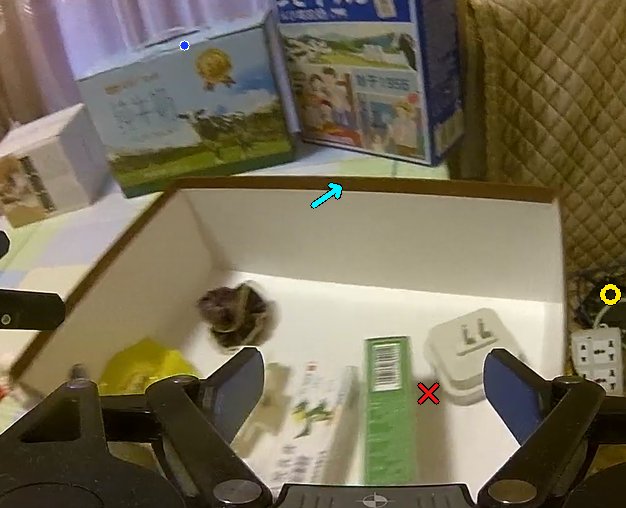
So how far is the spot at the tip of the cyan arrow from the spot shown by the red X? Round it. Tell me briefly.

~18 cm

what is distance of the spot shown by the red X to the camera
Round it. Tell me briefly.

Its depth is about 34 cm.

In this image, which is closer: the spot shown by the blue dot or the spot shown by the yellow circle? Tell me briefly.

I'd say the spot shown by the blue dot.

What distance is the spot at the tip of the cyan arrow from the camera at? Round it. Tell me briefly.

I'd estimate 37 cm.

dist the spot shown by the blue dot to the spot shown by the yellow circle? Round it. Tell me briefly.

I'd say 80 cm.

